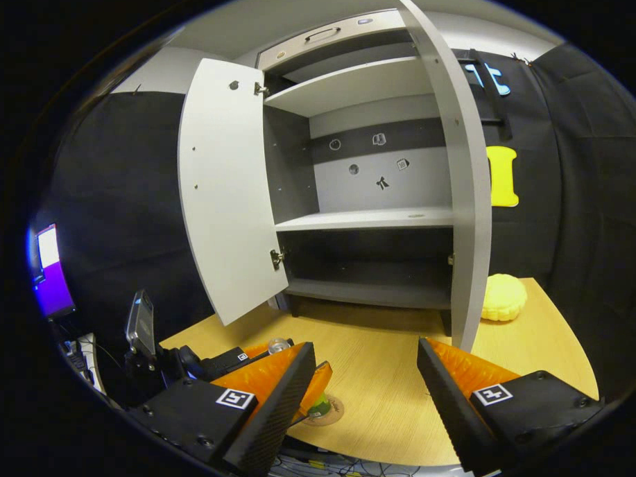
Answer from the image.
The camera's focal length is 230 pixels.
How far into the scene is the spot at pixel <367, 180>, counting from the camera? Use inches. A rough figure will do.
27 in
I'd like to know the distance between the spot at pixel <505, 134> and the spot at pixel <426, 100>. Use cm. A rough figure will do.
44 cm
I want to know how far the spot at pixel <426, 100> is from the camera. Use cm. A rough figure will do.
50 cm
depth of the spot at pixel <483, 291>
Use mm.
160 mm
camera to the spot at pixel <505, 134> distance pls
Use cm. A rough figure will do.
57 cm
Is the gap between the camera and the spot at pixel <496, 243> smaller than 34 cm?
no
